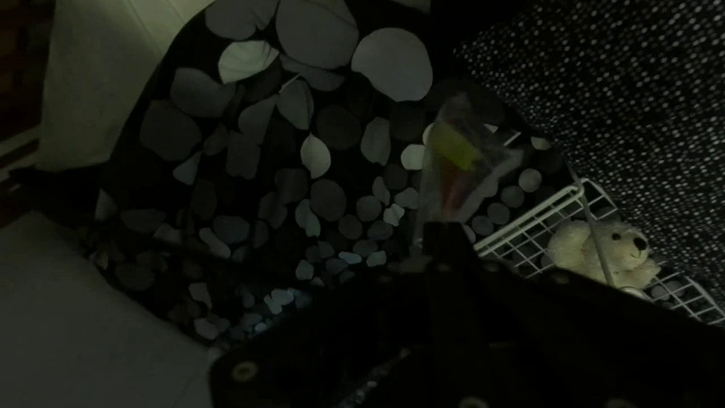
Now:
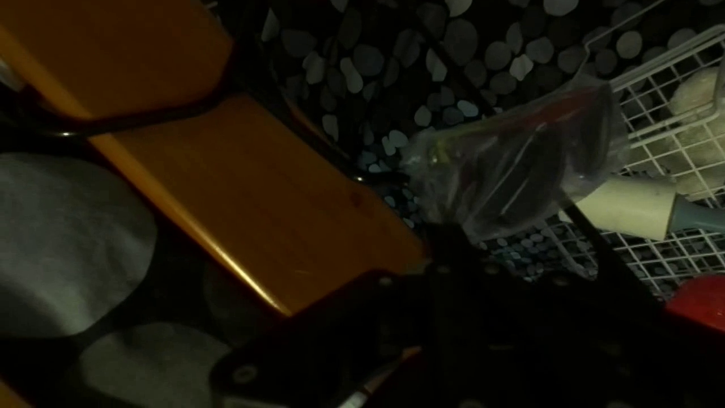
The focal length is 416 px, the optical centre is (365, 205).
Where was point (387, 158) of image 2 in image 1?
[274, 317]
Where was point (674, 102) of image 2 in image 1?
[551, 253]
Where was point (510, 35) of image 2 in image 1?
[376, 189]
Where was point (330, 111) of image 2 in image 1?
[197, 279]
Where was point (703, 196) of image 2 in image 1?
hidden
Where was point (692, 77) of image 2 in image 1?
[560, 230]
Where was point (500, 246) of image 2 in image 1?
hidden
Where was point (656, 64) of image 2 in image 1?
[524, 221]
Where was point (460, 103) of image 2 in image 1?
[341, 254]
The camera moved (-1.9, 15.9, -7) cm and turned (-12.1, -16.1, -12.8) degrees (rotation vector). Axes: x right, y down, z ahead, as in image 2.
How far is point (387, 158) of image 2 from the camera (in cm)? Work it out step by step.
In image 1: (274, 317)
Lens distortion: small
With the camera's turn undone = (274, 317) rotated by (12.1, 16.1, 12.8) degrees = (381, 216)
Shift in y = 216 - 158 = 58 px
Pixels from centre = 216 - 205 = 11 px
Depth = (focal length · move down - pixels from centre · move ahead) / shift = (416 · 15.9 - 11 · (-7)) / 58 = (6614.4 - (-77)) / 58 = 6691.4 / 58 = 115.4 cm
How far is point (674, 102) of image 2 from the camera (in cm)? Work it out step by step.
In image 1: (551, 253)
Lens distortion: small
With the camera's turn undone = (551, 253) rotated by (12.1, 16.1, 12.8) degrees = (702, 227)
Shift in y = 227 - 102 = 125 px
Pixels from centre = 227 - 205 = 22 px
Depth = (focal length · move down - pixels from centre · move ahead) / shift = (416 · 15.9 - 22 · (-7)) / 125 = (6614.4 - (-154)) / 125 = 6768.4 / 125 = 54.1 cm
